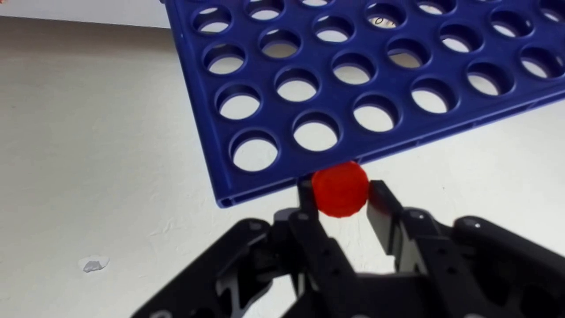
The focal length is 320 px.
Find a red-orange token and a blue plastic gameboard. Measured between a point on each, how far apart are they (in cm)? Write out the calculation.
Red-orange token: at (340, 182), depth ≈ 16.0 cm
Blue plastic gameboard: at (509, 31), depth ≈ 20.5 cm
Offset across the image ≈ 14.7 cm
Depth offset = 20.5 - 16.0 = 4.5 cm
Distance = √(offset across the image² + depth offset²) = √(14.7² + 4.5²) = 15.4 cm
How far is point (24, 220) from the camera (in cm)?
26.0
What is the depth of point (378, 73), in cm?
18.6
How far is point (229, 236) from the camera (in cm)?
11.2
